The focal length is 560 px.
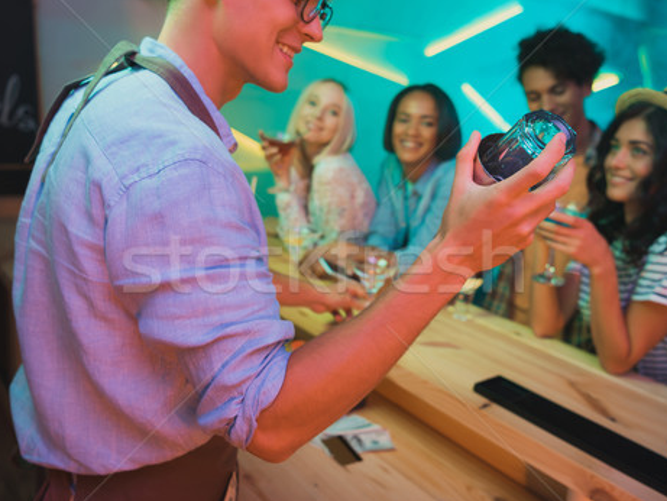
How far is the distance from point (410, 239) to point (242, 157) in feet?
3.17

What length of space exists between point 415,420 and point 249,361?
108 cm

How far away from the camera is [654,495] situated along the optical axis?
3.14 ft

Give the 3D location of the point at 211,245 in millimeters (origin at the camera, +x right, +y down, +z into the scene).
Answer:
(-133, -5, 607)

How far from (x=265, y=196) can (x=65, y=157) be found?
2107mm

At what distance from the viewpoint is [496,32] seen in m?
1.92

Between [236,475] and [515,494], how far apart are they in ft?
2.25

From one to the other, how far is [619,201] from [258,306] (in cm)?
145

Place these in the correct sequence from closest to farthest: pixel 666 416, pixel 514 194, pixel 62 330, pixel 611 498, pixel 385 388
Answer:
pixel 514 194 < pixel 62 330 < pixel 611 498 < pixel 666 416 < pixel 385 388

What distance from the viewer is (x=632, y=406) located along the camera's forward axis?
128 cm

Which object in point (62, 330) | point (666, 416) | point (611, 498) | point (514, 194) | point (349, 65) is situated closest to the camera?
point (514, 194)

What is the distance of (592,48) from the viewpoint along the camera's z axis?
1.70 meters

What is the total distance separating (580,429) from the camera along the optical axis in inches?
45.0

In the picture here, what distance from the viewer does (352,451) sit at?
1429 mm

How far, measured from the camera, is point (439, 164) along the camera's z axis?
2.14 m

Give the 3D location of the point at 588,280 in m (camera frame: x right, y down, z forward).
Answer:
(0.80, 0.09, 1.75)

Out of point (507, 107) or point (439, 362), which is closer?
point (439, 362)

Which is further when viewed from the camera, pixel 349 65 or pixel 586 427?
pixel 349 65

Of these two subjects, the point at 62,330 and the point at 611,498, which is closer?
the point at 62,330

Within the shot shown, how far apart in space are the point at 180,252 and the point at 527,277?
175cm

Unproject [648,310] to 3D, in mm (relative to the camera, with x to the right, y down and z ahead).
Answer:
(850, 163, 1514)

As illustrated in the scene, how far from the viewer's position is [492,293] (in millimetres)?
2117

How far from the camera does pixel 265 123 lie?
8.95ft
